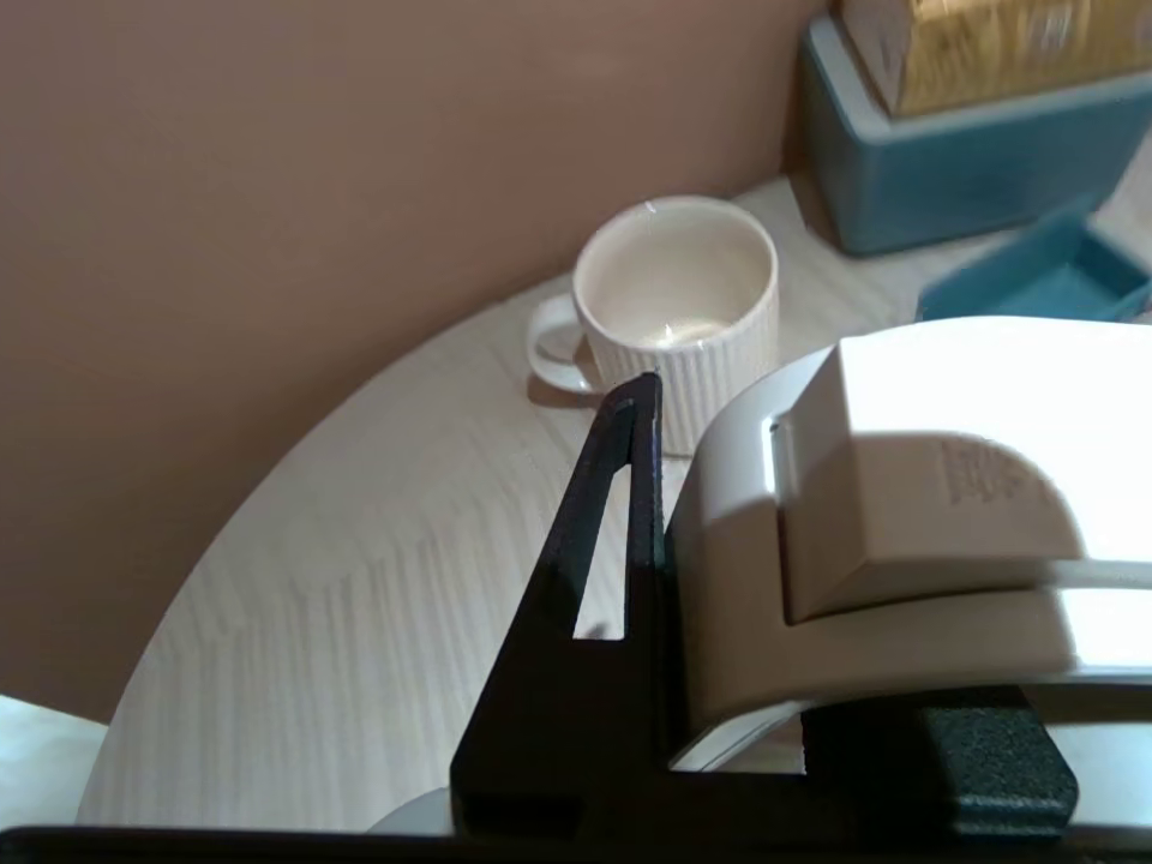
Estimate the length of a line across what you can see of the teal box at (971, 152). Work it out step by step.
Real span ≈ 17.8 cm
Edges: (805, 131), (1122, 172)
Span in the image = √((1122 − 805)² + (172 − 131)²) = 320 px
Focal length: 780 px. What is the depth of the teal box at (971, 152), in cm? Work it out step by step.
Depth = focal length × real span / span in the image = 780 × 17.8 / 320 = 43.4 cm
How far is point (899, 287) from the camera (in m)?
0.460
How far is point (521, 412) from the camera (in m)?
0.464
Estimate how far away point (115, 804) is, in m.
0.364
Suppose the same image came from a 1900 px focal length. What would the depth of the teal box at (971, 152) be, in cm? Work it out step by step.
Depth = focal length × real span / span in the image = 1900 × 17.8 / 320 = 105.7 cm
